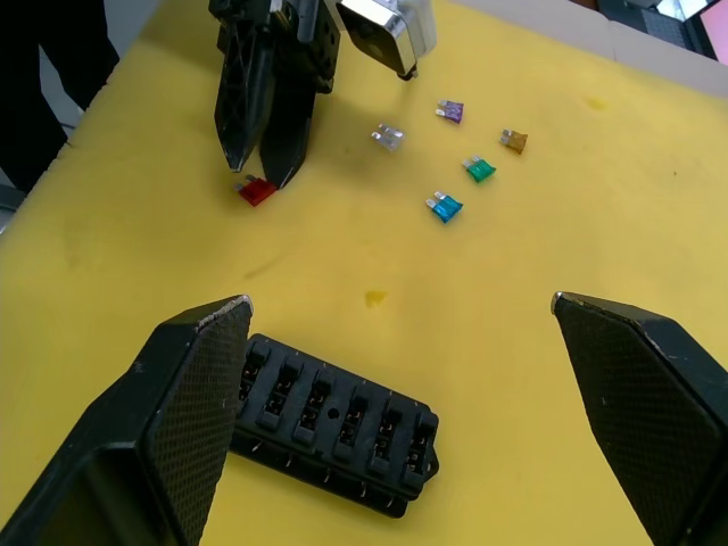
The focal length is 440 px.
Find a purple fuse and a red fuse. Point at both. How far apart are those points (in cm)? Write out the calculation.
Purple fuse: pixel (451, 110), depth ≈ 31.8 cm
Red fuse: pixel (258, 188), depth ≈ 24.8 cm
Gap across the image ≈ 14.1 cm
Depth gap = 31.8 - 24.8 = 7.0 cm
Distance = √(gap across the image² + depth gap²) = √(14.1² + 7.0²) = 15.7 cm
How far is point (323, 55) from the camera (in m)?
0.25
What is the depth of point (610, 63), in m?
0.41
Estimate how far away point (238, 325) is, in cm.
9.5
